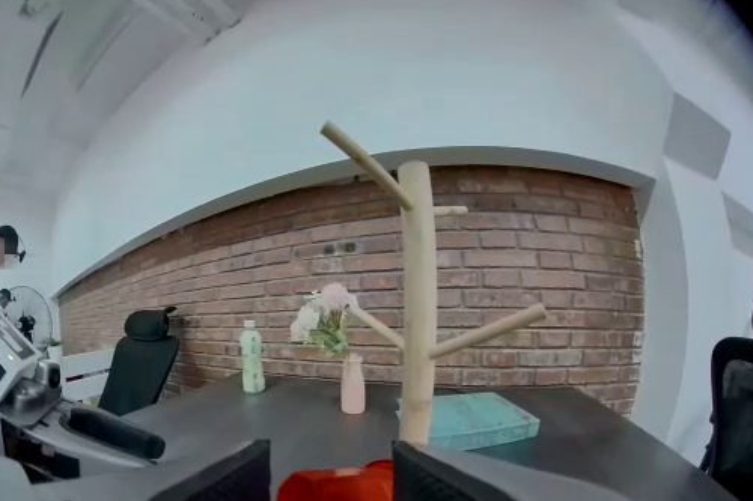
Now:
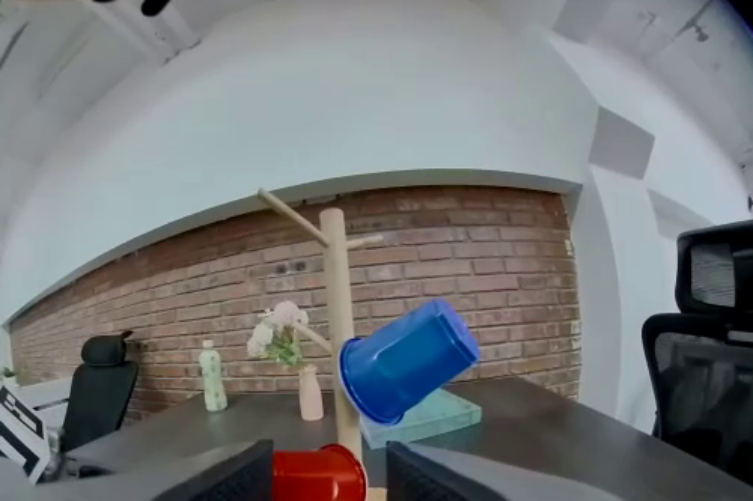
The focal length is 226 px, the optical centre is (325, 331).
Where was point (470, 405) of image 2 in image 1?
[528, 416]
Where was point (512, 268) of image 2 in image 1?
[580, 265]
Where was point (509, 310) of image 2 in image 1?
[573, 312]
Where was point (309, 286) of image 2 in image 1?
[358, 269]
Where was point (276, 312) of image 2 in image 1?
[323, 294]
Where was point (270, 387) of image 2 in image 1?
[310, 372]
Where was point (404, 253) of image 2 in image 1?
[464, 238]
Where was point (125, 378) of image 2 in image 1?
[166, 352]
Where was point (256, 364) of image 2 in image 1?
[298, 348]
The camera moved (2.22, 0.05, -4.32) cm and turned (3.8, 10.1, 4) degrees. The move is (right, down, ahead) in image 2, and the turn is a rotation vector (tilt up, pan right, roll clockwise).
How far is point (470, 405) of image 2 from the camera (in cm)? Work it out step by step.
Same point in image 1: (528, 416)
Lens distortion: too large to triangulate
Estimated depth ≈ 43.5 cm
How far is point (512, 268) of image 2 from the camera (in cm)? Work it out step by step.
Same point in image 1: (580, 265)
Lens distortion: too large to triangulate
Estimated depth ≈ 64.3 cm
